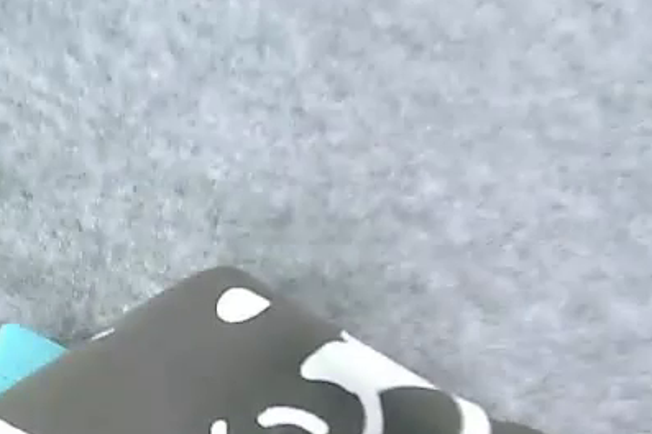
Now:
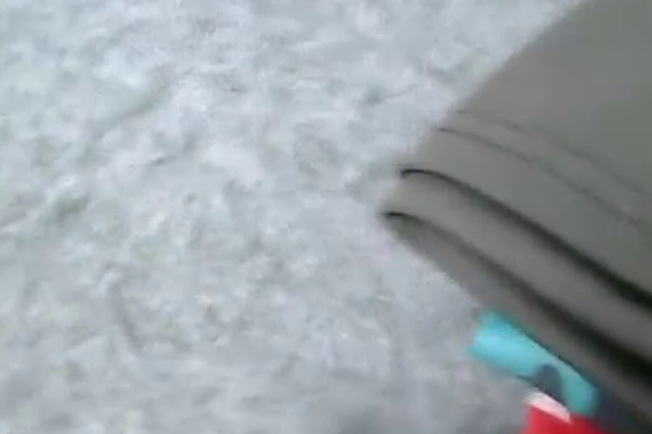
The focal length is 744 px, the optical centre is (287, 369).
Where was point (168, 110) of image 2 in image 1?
out of view
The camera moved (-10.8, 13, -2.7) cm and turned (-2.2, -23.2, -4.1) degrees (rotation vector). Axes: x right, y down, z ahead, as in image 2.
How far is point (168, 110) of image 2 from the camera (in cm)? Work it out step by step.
In image 1: out of view, so can't triangulate
Depth ≈ 21.3 cm
